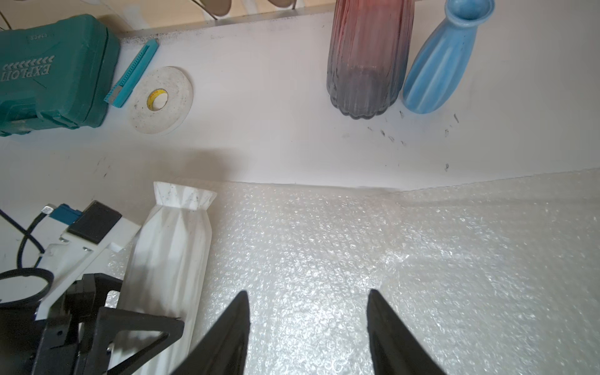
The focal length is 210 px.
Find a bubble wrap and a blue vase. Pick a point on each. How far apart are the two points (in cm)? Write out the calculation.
Bubble wrap: pixel (324, 260), depth ≈ 27.4 cm
Blue vase: pixel (438, 64), depth ≈ 21.9 cm
Gap across the image ≈ 23.7 cm
Depth gap = 27.4 − 21.9 = 5.5 cm
Straight-line distance = √(gap across the image² + depth gap²) = √(23.7² + 5.5²) = 24.3 cm
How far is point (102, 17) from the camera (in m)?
0.425
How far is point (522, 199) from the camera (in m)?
0.254
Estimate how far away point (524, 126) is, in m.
0.274
